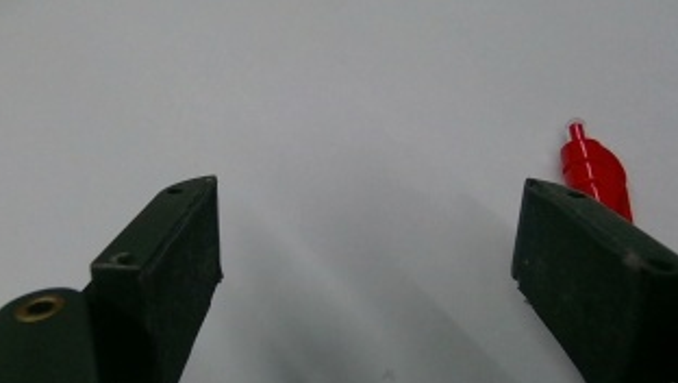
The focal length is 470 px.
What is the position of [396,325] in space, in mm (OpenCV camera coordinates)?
(15, 34, 123)

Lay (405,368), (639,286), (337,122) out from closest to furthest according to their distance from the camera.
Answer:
1. (639,286)
2. (405,368)
3. (337,122)

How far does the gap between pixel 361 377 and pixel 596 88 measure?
125 millimetres

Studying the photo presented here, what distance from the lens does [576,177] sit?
0.135m

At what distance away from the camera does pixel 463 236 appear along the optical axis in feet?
0.445

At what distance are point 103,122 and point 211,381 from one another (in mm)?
106

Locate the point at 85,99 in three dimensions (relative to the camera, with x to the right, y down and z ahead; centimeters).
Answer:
(-9.9, -3.6, 17.8)

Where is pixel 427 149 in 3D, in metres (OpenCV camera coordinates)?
(0.028, -0.014, 0.154)

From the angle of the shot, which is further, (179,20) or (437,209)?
(179,20)

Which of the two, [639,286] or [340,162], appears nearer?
[639,286]

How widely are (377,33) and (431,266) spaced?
10.2cm

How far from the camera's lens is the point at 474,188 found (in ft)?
0.472

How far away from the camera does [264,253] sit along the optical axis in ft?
0.448

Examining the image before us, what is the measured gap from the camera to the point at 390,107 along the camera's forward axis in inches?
6.49

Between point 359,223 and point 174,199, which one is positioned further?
point 359,223

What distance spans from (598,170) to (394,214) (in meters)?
0.058

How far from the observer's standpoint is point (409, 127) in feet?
0.522

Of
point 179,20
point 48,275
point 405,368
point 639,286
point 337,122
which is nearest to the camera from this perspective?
point 639,286

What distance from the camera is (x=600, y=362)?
77 mm

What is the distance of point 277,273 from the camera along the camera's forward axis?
133mm

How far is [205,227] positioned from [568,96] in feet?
0.438

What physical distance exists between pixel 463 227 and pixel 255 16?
0.422 feet

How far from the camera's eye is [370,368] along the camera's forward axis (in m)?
0.117
